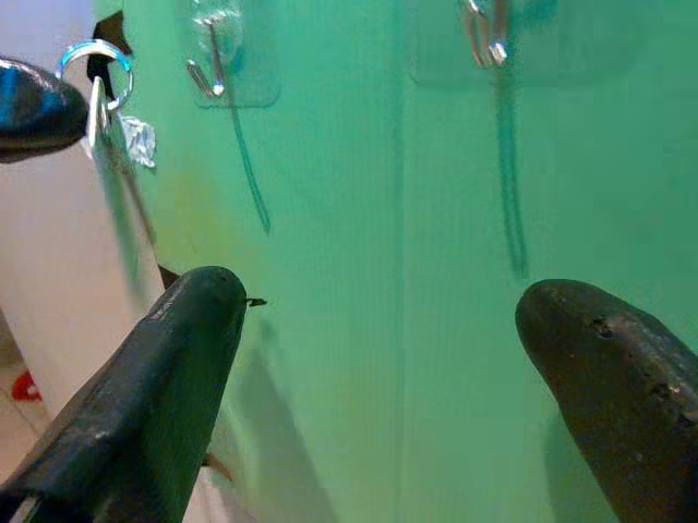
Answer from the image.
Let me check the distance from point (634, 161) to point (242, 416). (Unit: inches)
Close to 8.7 in.
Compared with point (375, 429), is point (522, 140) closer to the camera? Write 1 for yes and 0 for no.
1
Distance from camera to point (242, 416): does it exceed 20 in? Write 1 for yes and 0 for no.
0
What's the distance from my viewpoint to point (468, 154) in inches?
Depth: 4.5 in.
